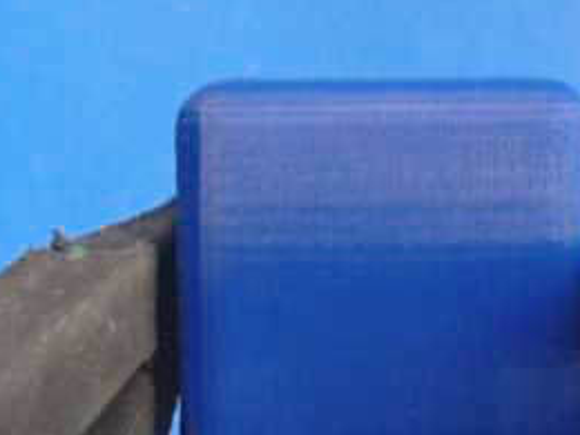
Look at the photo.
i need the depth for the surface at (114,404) 14.2 cm
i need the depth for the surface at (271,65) 29.4 cm
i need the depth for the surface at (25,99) 29.4 cm
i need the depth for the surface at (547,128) 13.8 cm
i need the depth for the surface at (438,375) 14.0 cm
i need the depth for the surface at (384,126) 13.9 cm
